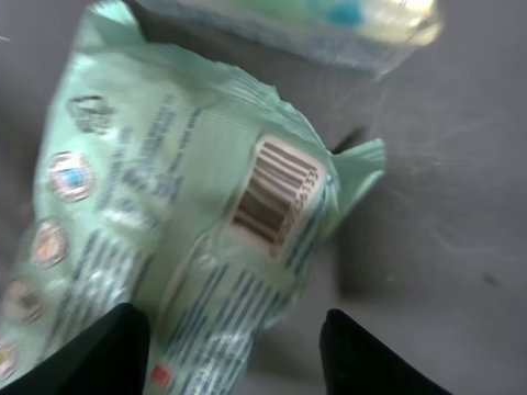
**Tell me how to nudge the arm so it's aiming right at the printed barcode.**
1.3 cm to the right and 3.9 cm up

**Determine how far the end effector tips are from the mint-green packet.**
~3.8 cm

